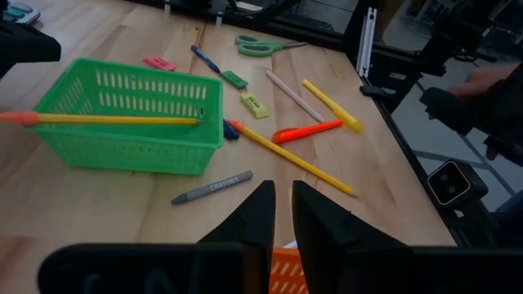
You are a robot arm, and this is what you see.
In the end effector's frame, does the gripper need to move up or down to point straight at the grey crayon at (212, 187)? To aim directly at the grey crayon at (212, 187), the end effector must shift, in its own frame, down.
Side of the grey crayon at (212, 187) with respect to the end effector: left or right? To center on the grey crayon at (212, 187), the arm must translate left.
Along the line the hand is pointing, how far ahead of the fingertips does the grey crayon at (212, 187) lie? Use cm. The forward offset of the grey crayon at (212, 187) from the gripper's fingertips along the gripper's pointing direction is 13.5 centimeters.
